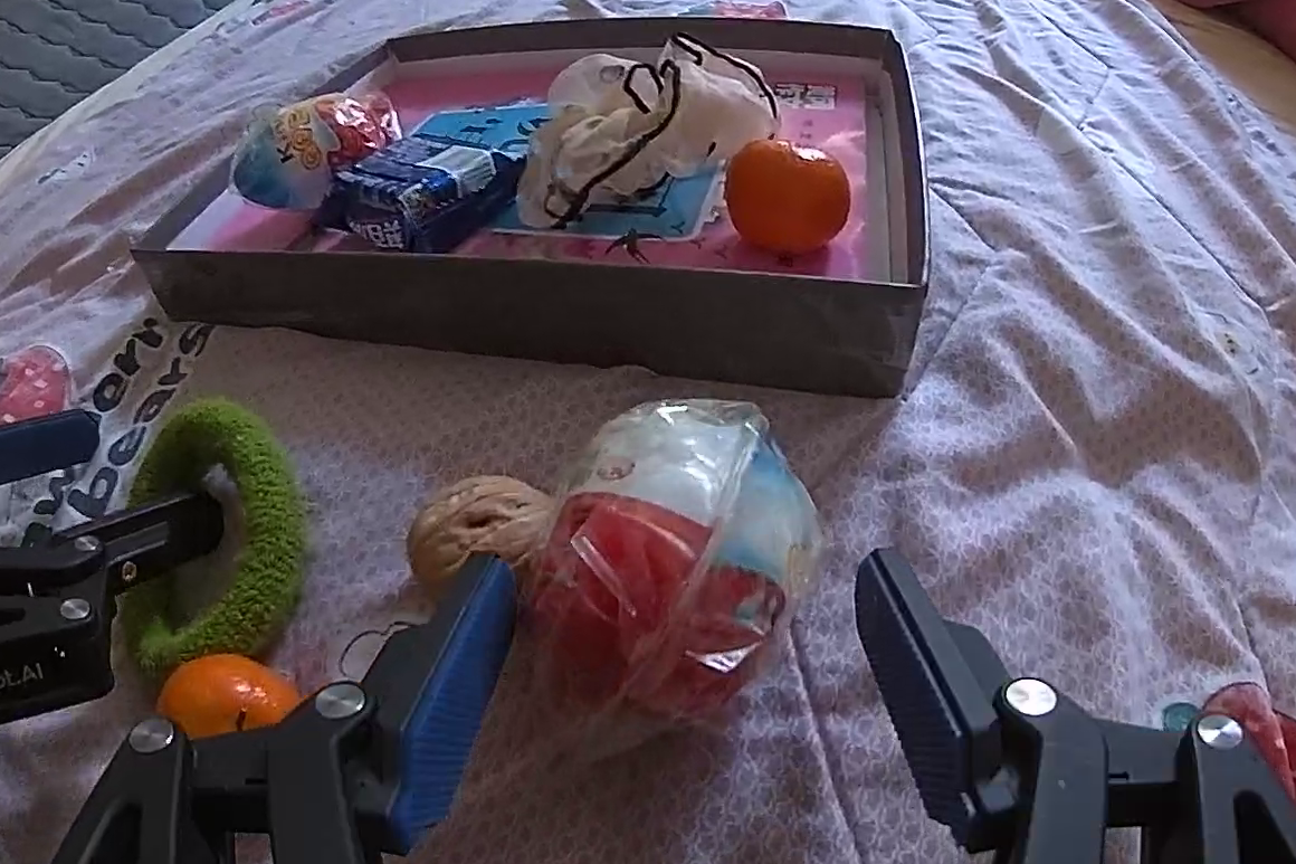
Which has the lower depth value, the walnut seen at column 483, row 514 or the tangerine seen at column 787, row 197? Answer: The walnut.
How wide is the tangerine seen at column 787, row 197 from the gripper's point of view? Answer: 4.0 cm.
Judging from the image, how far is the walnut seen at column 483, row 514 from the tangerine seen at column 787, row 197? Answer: 13.0 cm.
